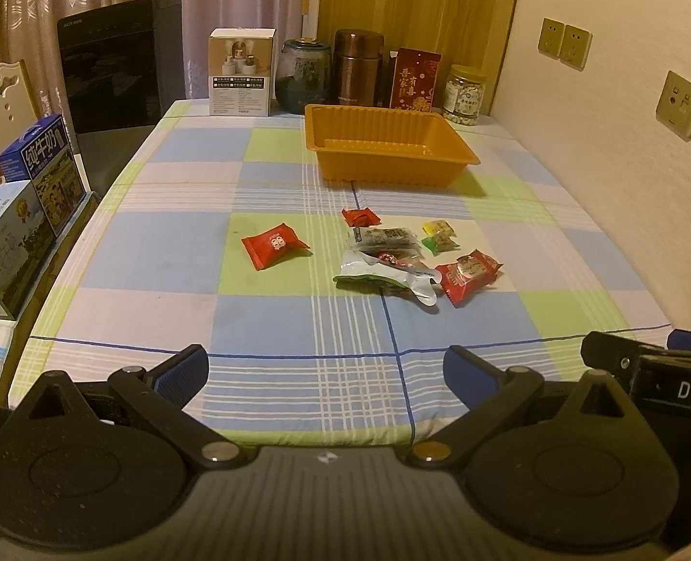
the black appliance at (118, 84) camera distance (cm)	73.0
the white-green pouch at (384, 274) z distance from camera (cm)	37.8
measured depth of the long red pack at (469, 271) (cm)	38.4
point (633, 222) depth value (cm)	47.2
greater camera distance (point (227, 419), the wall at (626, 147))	wall at (626, 147)
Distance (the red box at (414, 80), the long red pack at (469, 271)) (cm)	55.8
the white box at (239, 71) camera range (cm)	62.2
